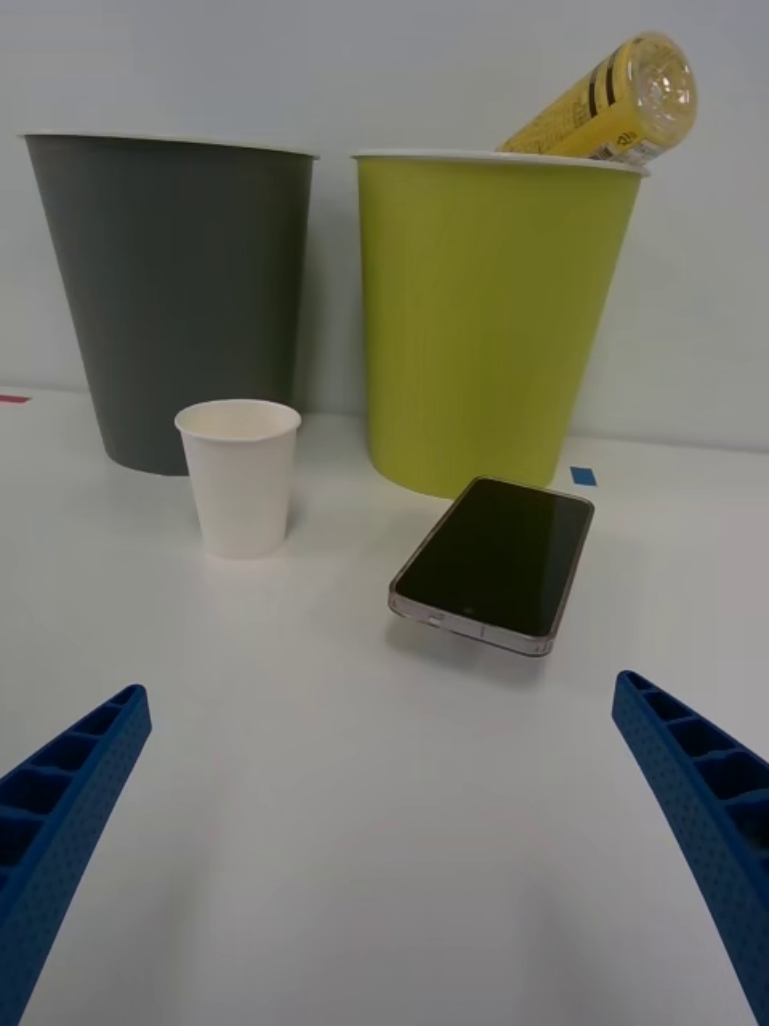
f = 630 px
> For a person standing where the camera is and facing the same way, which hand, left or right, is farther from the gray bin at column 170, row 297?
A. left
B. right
B
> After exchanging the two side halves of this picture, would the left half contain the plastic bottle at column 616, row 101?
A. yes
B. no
A
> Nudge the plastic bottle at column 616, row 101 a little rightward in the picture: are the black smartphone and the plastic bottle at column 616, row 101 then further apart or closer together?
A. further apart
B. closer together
A
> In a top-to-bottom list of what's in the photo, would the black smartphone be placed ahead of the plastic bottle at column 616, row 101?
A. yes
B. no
B
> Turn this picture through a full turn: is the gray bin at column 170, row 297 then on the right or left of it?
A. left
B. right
A
